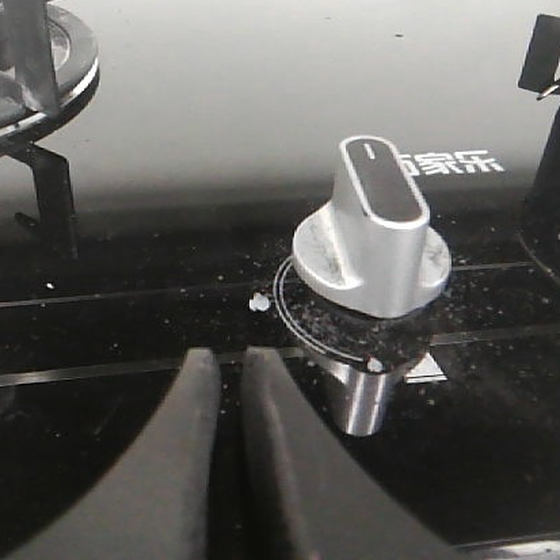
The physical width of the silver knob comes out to 37 millimetres.
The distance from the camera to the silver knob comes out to 158 millimetres.
